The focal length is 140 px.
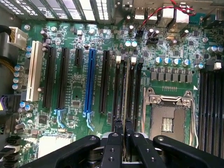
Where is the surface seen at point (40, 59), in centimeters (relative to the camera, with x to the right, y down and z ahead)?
(-10.4, -3.8, 20.1)

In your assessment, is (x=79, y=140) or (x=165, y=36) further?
(x=165, y=36)

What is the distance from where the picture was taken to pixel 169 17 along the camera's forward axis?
179mm

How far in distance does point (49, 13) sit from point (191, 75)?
21.9cm

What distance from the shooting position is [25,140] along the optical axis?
0.661 ft

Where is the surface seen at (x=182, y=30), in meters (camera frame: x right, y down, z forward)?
(0.106, -0.083, 0.205)

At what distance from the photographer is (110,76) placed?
0.204 m

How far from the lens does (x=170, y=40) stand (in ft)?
0.673

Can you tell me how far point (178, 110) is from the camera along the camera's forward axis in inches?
7.75

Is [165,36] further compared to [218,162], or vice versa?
[165,36]

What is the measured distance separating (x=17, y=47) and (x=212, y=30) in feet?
0.973

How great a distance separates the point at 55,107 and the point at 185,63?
0.198 metres

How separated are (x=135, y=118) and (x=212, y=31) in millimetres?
174

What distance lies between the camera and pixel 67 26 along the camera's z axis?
0.689 feet

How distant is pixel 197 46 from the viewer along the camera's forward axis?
8.02 inches

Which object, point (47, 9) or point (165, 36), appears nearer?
point (47, 9)

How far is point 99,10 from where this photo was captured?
0.565ft
